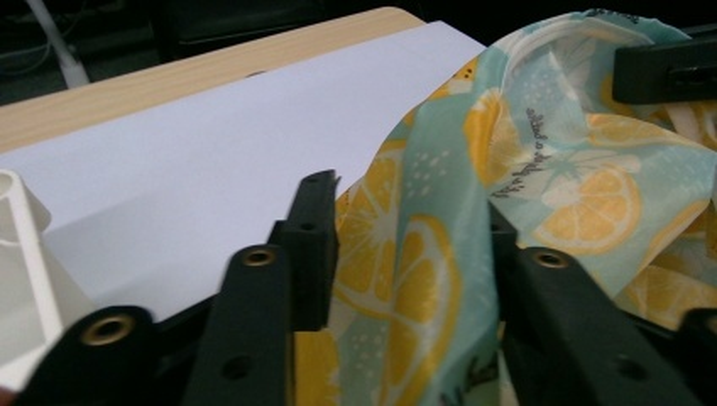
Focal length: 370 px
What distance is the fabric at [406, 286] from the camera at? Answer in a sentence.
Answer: That's 7.3 centimetres.
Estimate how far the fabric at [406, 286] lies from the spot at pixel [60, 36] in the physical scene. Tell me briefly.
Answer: Just about 167.2 centimetres.
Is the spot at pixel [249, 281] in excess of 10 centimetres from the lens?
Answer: no
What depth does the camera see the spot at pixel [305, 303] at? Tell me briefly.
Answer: Roughly 8.2 centimetres from the viewpoint.
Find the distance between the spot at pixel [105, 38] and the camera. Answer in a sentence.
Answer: That's 144.8 centimetres.
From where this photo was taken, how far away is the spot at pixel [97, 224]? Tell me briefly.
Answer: Depth: 22.3 centimetres.
